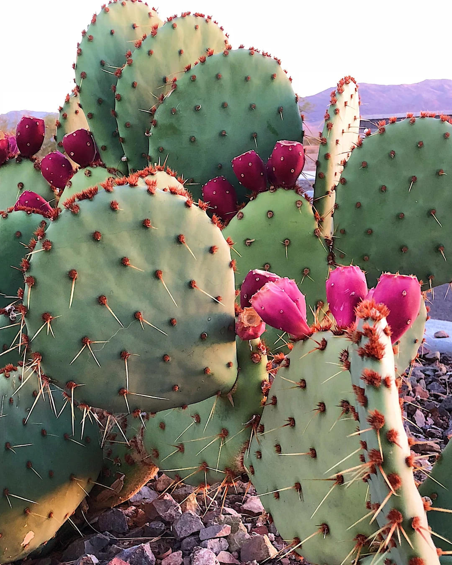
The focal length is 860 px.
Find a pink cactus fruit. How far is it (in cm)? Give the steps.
Location: (399, 301)
Edge pixels: (396, 274), (402, 335)
Size in the image = sqrt((402 - 396)^2 + (335 - 274)^2) = 61 px
Physical size: about 5.8 cm
Distance from the camera = focal length * physical size / size in the image = 860 * 5.8 / 61 = 81.8 cm
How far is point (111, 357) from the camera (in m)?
0.895
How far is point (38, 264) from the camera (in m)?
0.867
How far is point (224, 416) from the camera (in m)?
1.067
